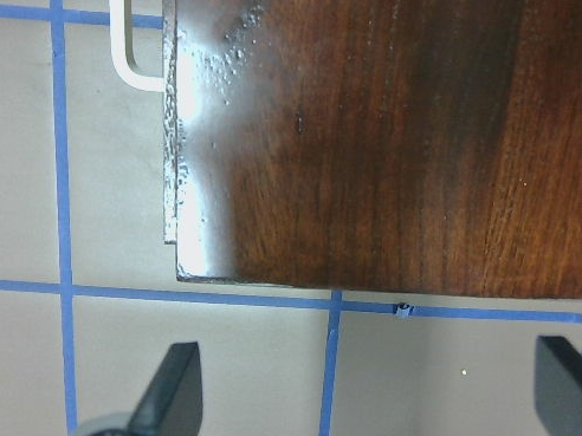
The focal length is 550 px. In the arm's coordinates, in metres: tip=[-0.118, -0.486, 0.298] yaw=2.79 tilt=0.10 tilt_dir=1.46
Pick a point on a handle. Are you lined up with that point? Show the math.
Handle: pixel (122, 58)
Going straight down, the gripper lands at: (344, 235)
Offset right in the image ≈ -0.109 m
Offset up in the image ≈ 0.082 m
Image right, in the arm's axes = (cos(yaw), sin(yaw)) = (cos(2.79), sin(2.79)) = (-0.939, 0.344)
Image up, in the arm's axes = (-sin(yaw), cos(yaw)) = (-0.344, -0.939)
Move = offset right × image right + offset up × image up = -0.109 × (-0.939, 0.344) + 0.082 × (-0.344, -0.939) = (0.074, -0.114) m
Target = tip + move = (-0.118, -0.486) + (0.074, -0.114) = (-0.044, -0.600) m
Distance to move = √(0.074² + (-0.114)²) = 0.136 m
Lined up (within 0.02 m)? 0.136 ≥ 0.02, so no
